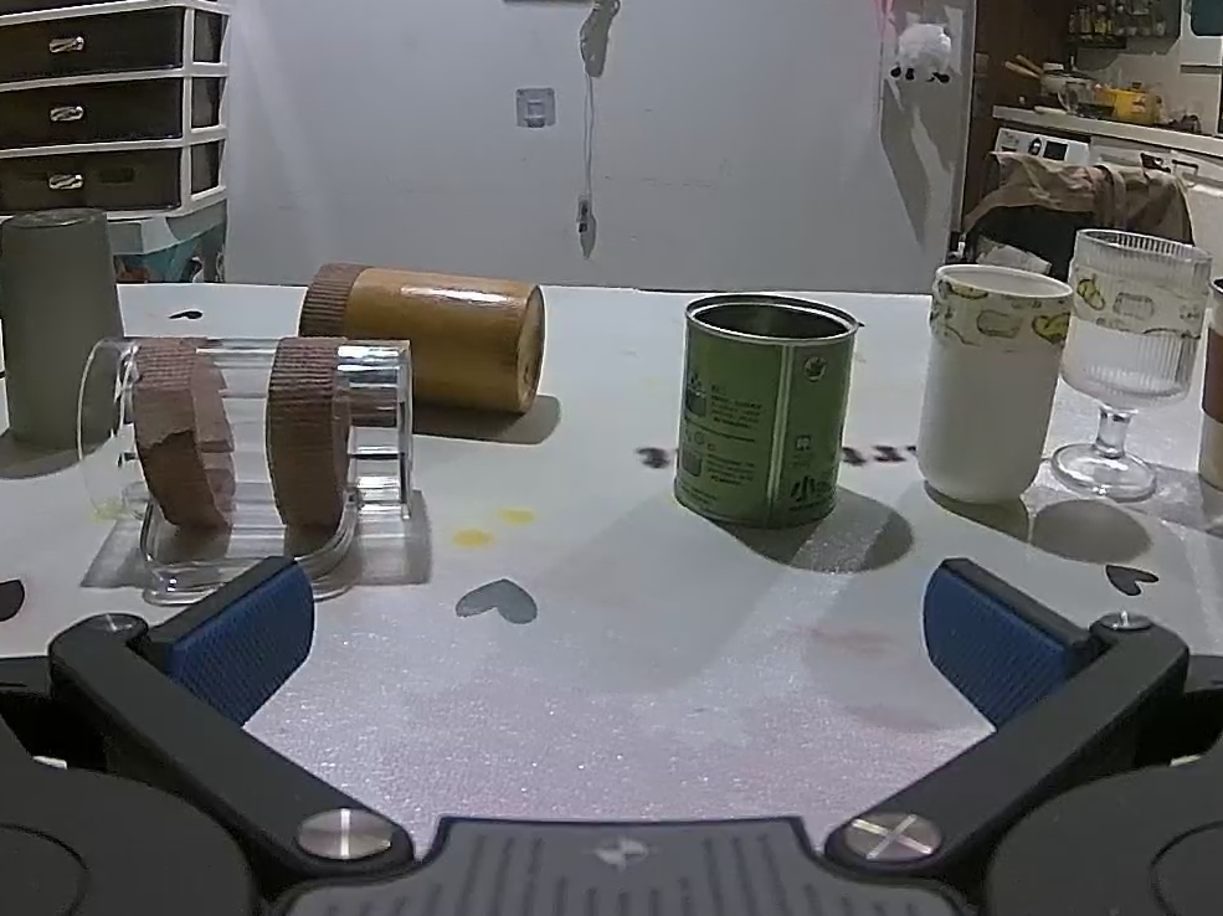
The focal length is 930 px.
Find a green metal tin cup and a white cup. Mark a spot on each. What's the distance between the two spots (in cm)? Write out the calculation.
Green metal tin cup: pixel (761, 360), depth ≈ 36.1 cm
White cup: pixel (996, 320), depth ≈ 36.8 cm
Difference in the image plane ≈ 10.4 cm
Depth difference = 36.8 − 36.1 = 0.7 cm
Straight-line distance = √(difference in the image plane² + depth difference²) = √(10.4² + 0.7²) = 10.4 cm
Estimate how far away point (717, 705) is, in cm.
26.8
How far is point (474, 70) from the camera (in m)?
1.294
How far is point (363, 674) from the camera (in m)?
0.273
